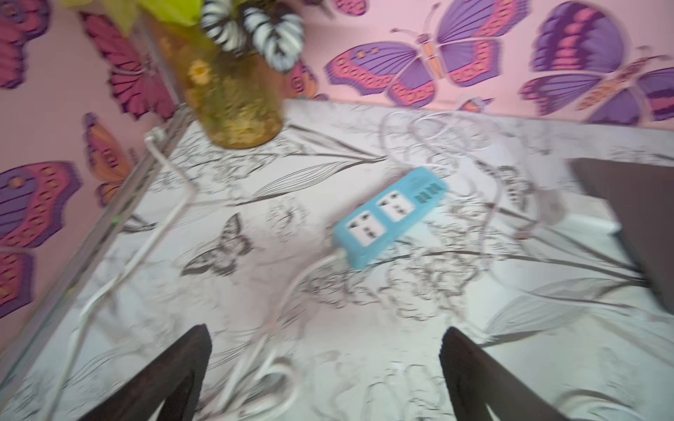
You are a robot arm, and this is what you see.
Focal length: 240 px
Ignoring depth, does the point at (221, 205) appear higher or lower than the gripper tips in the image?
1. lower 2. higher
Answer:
2
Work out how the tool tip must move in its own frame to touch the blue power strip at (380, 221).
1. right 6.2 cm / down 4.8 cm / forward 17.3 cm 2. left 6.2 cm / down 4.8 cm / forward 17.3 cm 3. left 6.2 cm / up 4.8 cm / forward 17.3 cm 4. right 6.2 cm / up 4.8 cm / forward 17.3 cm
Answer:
1
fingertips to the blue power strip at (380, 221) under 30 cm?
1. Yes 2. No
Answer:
1
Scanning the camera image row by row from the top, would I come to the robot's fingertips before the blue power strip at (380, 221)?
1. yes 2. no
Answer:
2
